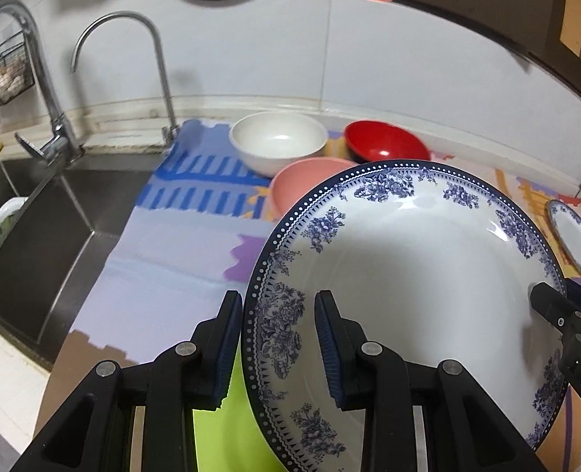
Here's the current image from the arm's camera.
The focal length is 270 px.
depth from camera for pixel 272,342 About 4.4 in
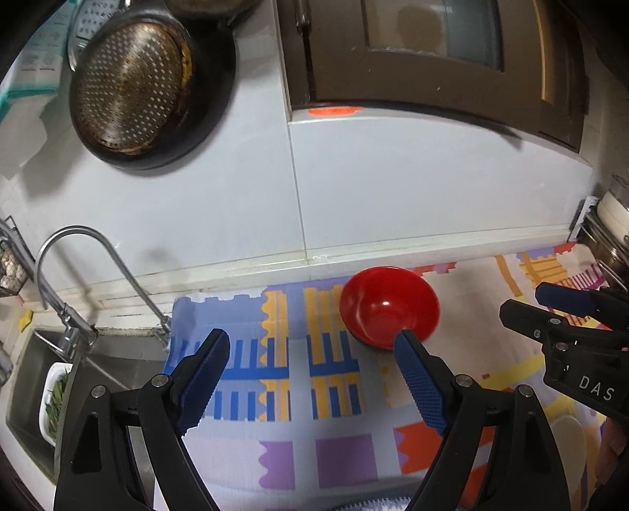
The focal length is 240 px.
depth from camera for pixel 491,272 About 13.4 in
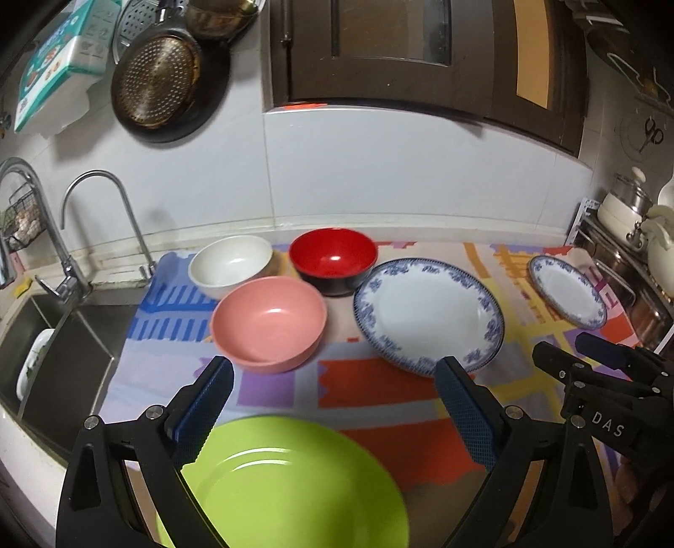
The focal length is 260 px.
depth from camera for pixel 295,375 About 10.5 in
